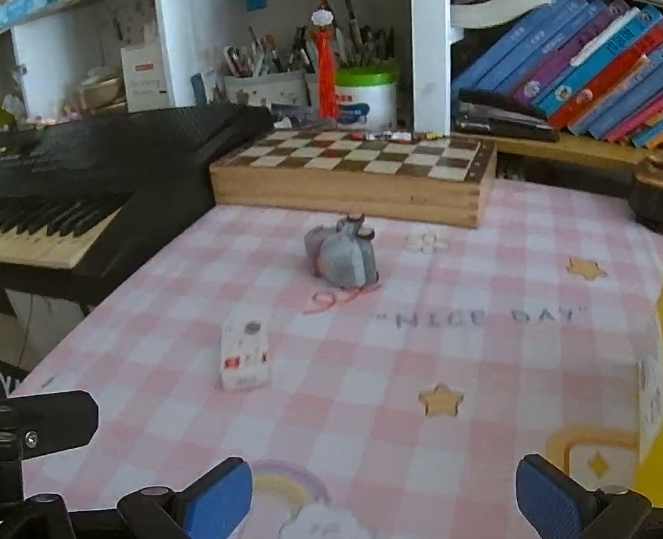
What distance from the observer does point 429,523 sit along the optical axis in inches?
8.37

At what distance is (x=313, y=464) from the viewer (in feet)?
0.82

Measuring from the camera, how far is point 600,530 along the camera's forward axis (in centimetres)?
6.5

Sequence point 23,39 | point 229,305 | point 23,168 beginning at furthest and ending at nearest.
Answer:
1. point 23,39
2. point 23,168
3. point 229,305

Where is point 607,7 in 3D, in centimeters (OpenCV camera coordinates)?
(31.8, -33.5, 49.3)

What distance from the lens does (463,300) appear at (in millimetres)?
363

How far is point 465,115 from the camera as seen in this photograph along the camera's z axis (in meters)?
0.59

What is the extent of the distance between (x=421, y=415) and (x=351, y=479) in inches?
2.28

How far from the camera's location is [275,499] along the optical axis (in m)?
0.23

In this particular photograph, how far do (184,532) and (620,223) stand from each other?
0.51m

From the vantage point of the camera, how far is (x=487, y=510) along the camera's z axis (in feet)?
0.70

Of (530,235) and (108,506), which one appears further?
(530,235)

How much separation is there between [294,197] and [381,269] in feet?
0.49

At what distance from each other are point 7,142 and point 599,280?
996 mm

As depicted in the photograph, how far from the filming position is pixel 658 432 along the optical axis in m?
0.20

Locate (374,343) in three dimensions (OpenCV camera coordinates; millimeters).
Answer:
(28, 49, 330)

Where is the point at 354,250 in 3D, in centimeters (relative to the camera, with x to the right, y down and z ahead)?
(1.6, -1.4, 36.8)

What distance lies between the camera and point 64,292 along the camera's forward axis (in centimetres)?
47.1

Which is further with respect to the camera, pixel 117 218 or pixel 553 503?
pixel 117 218

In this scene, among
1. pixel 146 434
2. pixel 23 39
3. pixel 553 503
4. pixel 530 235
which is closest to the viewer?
pixel 553 503

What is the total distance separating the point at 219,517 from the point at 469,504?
16.1 cm

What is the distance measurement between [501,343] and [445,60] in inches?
13.99

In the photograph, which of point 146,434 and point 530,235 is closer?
point 146,434
